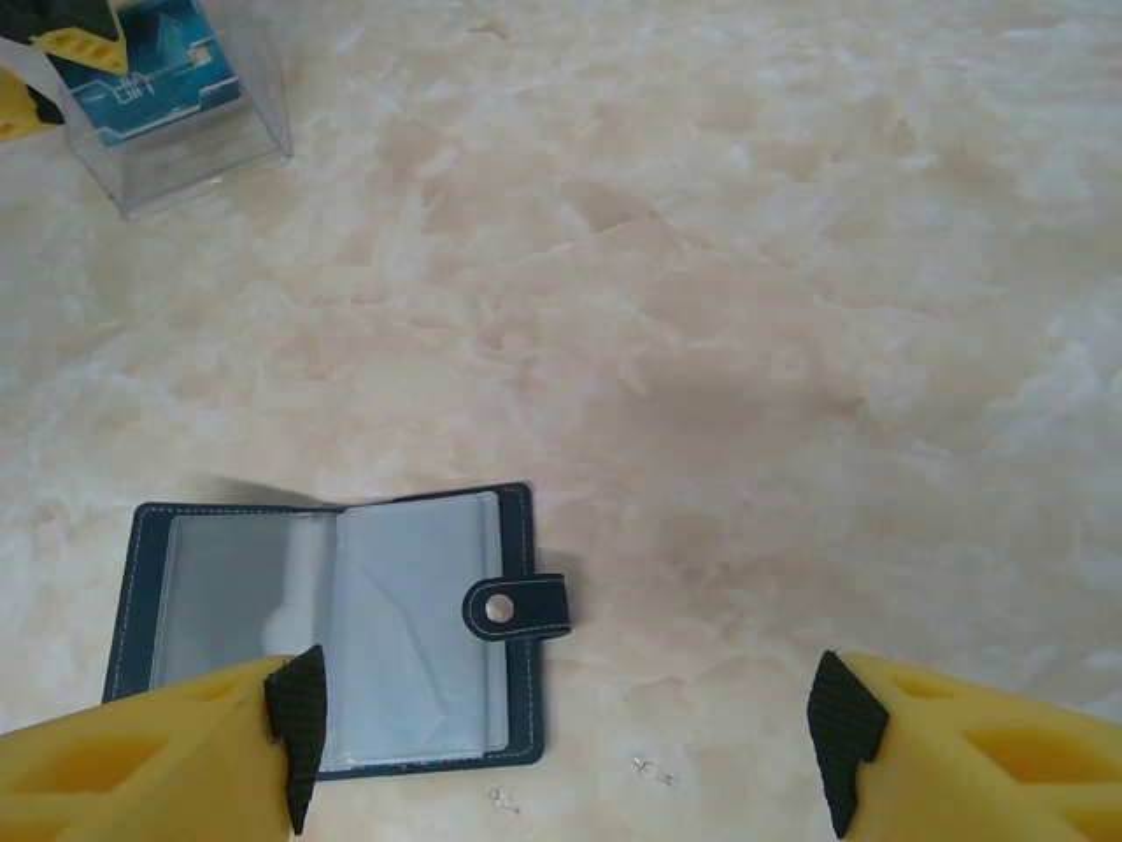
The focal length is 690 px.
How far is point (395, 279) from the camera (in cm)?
34.3
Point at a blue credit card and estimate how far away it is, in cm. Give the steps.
Location: (181, 78)
Edges: (79, 103), (212, 36)
Size in pixels = sqrt((212 - 79)**2 + (103 - 36)**2) = 149 px
Actual size ~ 8.3 cm
Distance from the camera = focal length * actual size / size in pixels = 690 * 8.3 / 149 = 38.4 cm
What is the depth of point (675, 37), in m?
0.38
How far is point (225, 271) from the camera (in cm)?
36.9
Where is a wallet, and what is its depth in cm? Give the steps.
Location: (423, 597)
Edges: (113, 648), (568, 622)
Size in pixels = sqrt((568 - 113)**2 + (648 - 622)**2) = 456 px
Actual size ~ 16.8 cm
Distance from the camera = focal length * actual size / size in pixels = 690 * 16.8 / 456 = 25.4 cm
